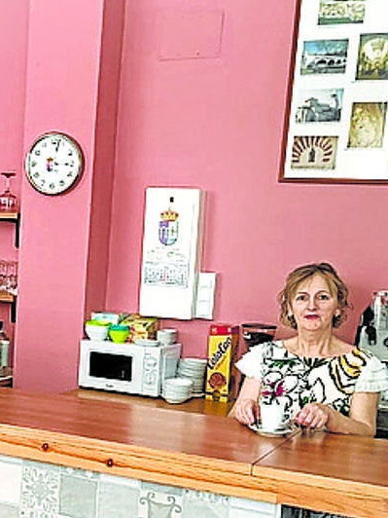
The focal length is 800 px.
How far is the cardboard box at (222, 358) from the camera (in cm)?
368.8
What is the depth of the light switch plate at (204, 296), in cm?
389.3
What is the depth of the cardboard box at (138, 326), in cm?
383.2
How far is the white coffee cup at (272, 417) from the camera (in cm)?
204.1
